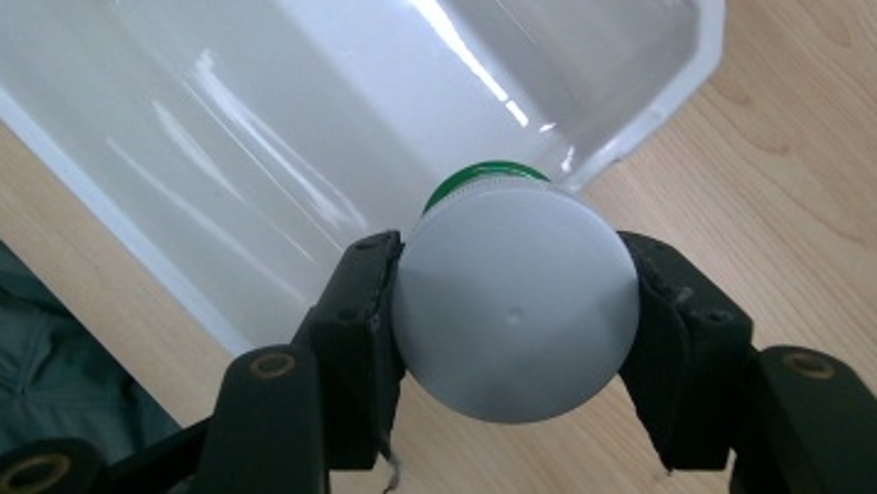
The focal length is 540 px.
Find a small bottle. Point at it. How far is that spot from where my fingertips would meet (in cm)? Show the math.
Where the fingertips would meet: pixel (505, 276), depth ~ 11.2 cm
Small bottle: pixel (517, 276), depth ~ 8.6 cm
Ahead = object depth - fingertip depth = 8.6 - 11.2 = -2.6 cm
Right of the fingertips ~ 0.0 cm
Down from the fingertips ~ -0.2 cm
Distance = sqrt(ahead**2 + right**2 + down**2) = sqrt((-2.6)**2 + 0.0**2 + (-0.2)**2) = 2.6 cm
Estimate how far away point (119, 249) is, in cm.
29.1
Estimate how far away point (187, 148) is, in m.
0.275
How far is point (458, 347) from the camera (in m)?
0.088
